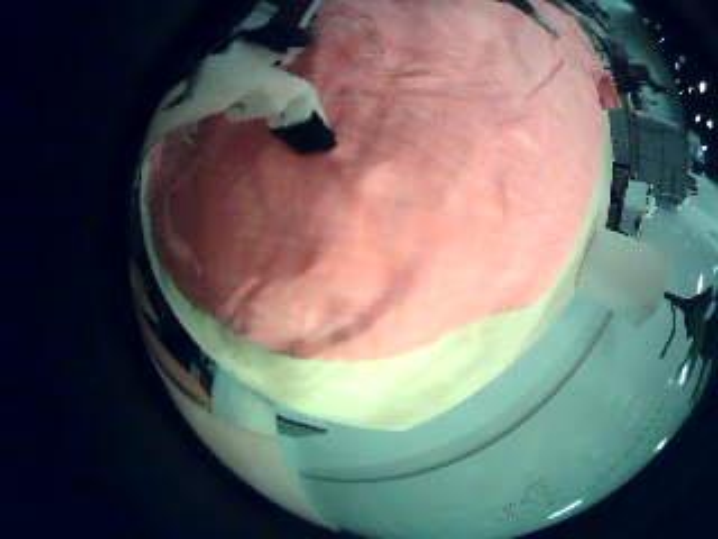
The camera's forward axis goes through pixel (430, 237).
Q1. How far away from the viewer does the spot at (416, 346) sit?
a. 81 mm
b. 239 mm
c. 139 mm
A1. c

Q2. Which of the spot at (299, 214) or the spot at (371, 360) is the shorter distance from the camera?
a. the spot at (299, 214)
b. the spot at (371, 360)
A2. a

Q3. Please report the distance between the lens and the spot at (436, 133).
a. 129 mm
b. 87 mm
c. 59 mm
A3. b

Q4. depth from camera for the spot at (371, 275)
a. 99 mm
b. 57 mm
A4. a

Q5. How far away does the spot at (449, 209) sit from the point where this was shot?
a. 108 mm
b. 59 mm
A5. a

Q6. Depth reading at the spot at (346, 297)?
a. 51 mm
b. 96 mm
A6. b

